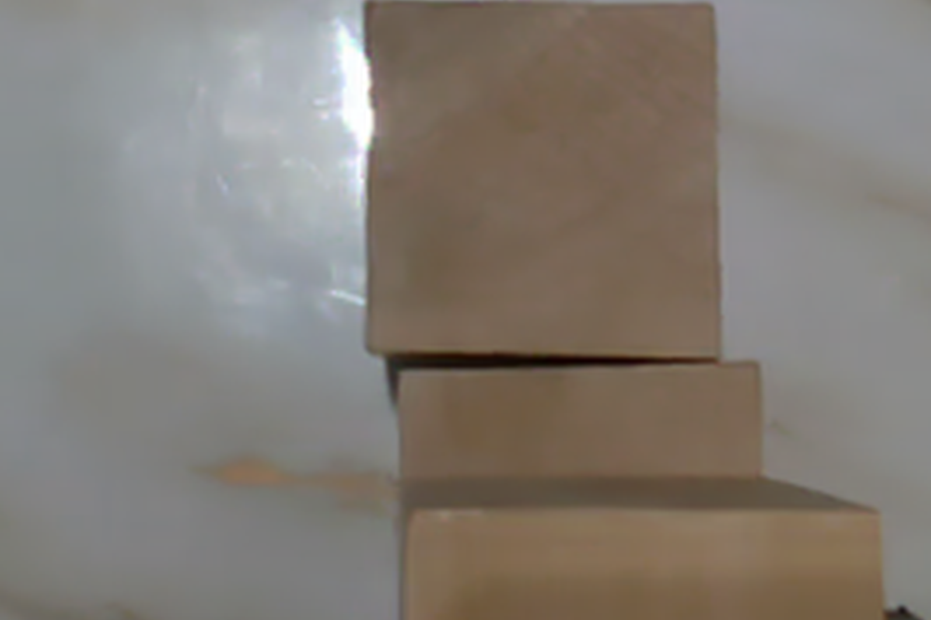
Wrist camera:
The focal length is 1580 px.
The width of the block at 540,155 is 56 millimetres.
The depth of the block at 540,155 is 257 millimetres.
